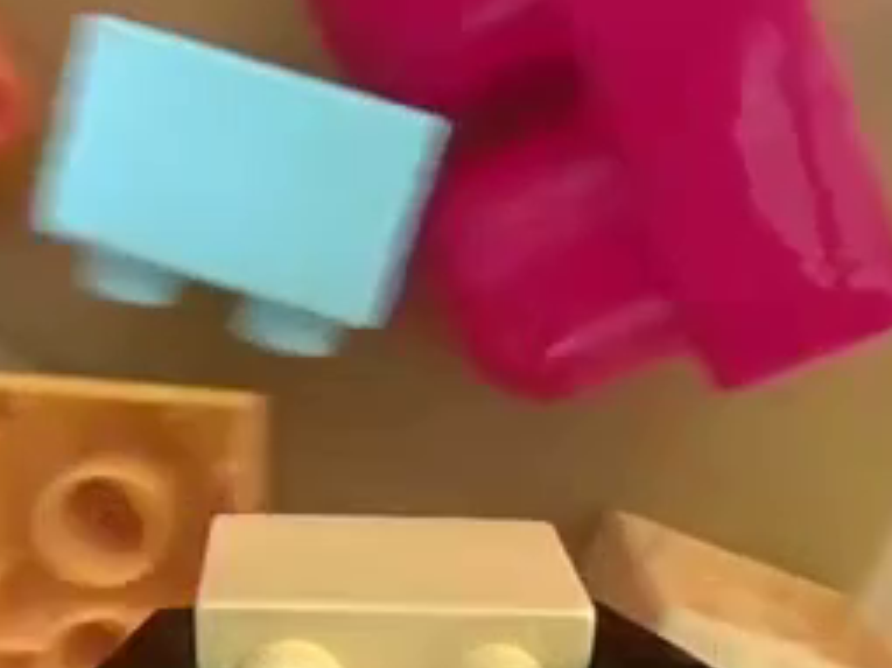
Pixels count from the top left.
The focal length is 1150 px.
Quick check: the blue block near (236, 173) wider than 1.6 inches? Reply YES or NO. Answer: NO.
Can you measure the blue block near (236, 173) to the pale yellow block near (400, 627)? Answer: Approximately 1.6 inches.
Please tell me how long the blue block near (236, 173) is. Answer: Approximately 1.3 inches.
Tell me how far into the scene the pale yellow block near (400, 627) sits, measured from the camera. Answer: Approximately 3.5 inches.
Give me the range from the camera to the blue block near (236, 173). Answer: Approximately 3.9 inches.
